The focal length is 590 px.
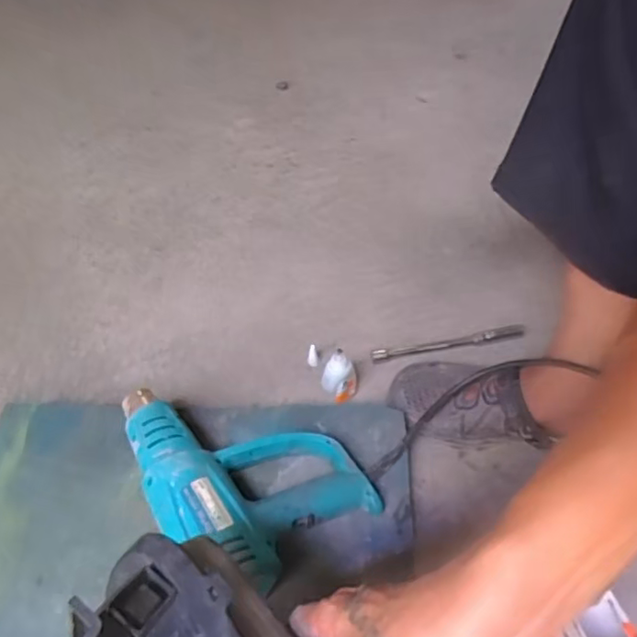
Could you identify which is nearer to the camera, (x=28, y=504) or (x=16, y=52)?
(x=28, y=504)

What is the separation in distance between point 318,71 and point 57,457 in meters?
0.911

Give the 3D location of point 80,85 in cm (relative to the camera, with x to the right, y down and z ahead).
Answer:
(-47.8, -46.7, 118.2)

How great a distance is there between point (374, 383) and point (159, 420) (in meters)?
0.265

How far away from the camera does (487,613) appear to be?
0.827 ft

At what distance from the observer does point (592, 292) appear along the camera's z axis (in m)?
0.544

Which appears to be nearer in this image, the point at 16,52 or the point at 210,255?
the point at 210,255

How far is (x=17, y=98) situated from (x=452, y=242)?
873 mm

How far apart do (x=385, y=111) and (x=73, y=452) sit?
0.784 meters

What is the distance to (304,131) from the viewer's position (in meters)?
1.052

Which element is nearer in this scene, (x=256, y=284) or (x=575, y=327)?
(x=575, y=327)

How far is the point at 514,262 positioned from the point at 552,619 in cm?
64.5

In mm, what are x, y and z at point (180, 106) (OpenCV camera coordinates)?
(-264, -407, 1127)

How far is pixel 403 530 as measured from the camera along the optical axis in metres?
0.578

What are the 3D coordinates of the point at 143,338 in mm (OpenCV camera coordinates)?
(-225, 25, 758)

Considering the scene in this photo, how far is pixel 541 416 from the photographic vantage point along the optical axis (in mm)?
620

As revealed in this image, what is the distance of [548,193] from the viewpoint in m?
0.546

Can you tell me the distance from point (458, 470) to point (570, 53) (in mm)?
426

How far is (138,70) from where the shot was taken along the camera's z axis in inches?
48.43

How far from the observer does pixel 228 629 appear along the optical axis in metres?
0.304

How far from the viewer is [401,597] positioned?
27.6 centimetres

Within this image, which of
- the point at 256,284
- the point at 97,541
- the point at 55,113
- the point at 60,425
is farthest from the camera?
the point at 55,113

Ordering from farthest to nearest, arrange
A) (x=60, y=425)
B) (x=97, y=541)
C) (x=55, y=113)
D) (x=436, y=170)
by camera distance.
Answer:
(x=55, y=113)
(x=436, y=170)
(x=60, y=425)
(x=97, y=541)
